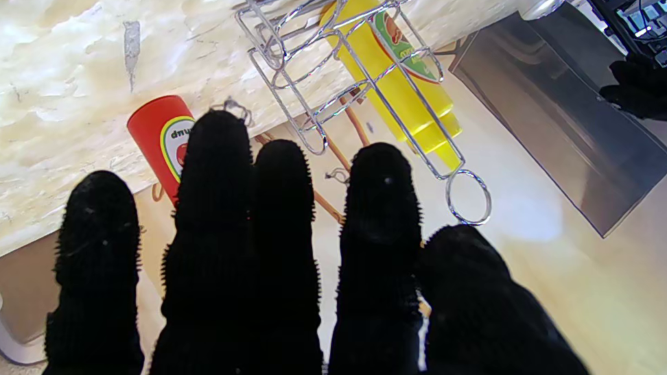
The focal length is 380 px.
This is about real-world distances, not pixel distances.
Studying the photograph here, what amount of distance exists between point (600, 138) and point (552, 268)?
347mm

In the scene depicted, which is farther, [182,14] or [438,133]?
[438,133]

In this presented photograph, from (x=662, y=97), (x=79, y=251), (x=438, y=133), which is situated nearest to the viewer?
(x=79, y=251)

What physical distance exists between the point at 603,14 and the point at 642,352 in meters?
0.800

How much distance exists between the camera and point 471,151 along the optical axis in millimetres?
685

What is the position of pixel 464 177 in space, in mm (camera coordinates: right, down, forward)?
(216, -16, 656)

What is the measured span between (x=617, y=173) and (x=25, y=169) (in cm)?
94.2

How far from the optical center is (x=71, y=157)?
0.252 meters

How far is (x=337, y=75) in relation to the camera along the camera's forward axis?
47.5 centimetres

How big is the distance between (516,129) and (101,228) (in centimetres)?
78.2

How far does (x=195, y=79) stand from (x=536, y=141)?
68.6cm

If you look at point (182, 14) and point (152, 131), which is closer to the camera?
point (182, 14)

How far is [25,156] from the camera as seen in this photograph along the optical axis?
0.708 feet

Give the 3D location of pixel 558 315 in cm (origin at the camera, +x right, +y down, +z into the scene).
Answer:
(34.3, 19.7, 61.6)

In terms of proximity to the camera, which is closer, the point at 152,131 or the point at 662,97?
the point at 152,131

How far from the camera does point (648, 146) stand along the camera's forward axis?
0.871m

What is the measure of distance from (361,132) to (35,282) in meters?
0.462

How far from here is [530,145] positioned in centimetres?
74.2

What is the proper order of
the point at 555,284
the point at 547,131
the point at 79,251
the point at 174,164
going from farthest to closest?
1. the point at 547,131
2. the point at 555,284
3. the point at 174,164
4. the point at 79,251

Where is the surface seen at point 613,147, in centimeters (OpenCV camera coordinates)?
(56.1, -8.0, 82.5)

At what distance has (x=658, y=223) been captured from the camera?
30.59 inches

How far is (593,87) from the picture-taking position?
0.905 meters

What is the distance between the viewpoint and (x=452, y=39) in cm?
71.8
